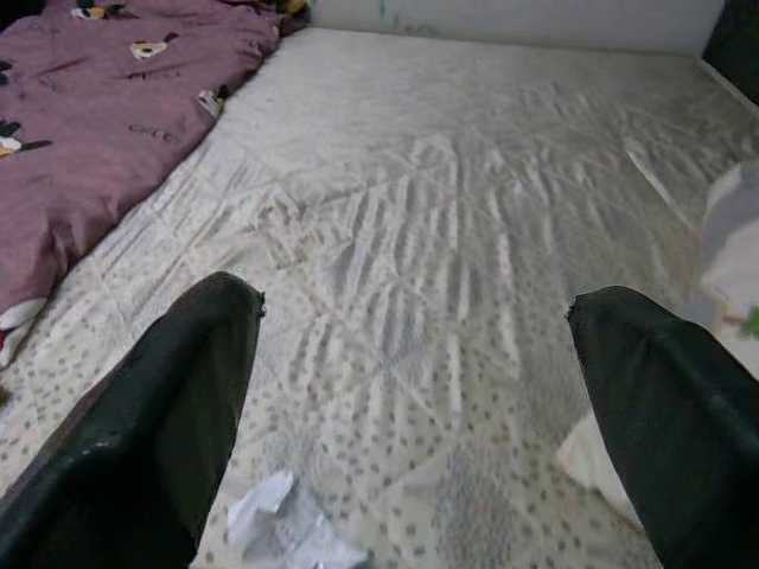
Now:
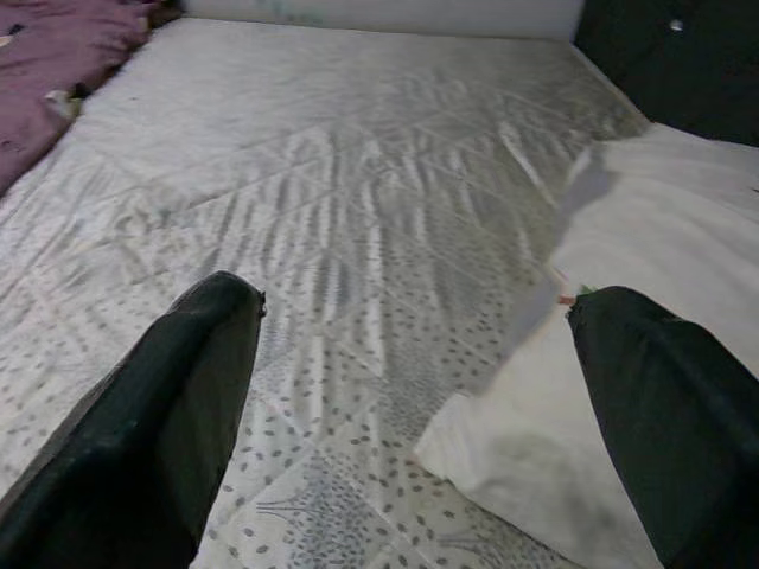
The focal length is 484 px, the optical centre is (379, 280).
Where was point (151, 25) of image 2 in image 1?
[280, 34]
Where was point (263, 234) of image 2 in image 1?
[395, 232]
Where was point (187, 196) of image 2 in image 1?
[322, 191]
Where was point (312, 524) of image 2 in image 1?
[458, 513]
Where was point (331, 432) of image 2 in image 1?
[471, 427]
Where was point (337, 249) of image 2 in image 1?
[467, 252]
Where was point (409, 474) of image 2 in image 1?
[553, 479]
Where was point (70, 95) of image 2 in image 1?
[215, 95]
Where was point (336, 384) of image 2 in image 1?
[473, 382]
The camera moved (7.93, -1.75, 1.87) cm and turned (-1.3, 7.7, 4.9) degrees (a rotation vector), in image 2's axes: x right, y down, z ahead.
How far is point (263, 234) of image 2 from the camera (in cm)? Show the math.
In image 1: (395, 232)
Lens distortion: small
Corrected for the turn = (395, 232) rotated by (1.3, -7.7, -4.9) degrees = (325, 222)
Parallax in x = 325 - 263 = 62 px
Pixels from centre = 325 - 379 = -54 px
Depth = (focal length * move right - pixels from centre * move ahead) / parallax = (484 * 7.93 - (-54) * 1.87) / 62 = (3838.12 - (-100.98)) / 62 = 3939.1 / 62 = 63.5 cm
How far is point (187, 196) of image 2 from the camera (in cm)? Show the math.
In image 1: (322, 191)
Lens distortion: small
Corrected for the turn = (322, 191) rotated by (1.3, -7.7, -4.9) degrees = (246, 185)
Parallax in x = 246 - 187 = 59 px
Pixels from centre = 246 - 379 = -133 px
Depth = (focal length * move right - pixels from centre * move ahead) / parallax = (484 * 7.93 - (-133) * 1.87) / 59 = (3838.12 - (-248.71)) / 59 = 4086.83 / 59 = 69.3 cm
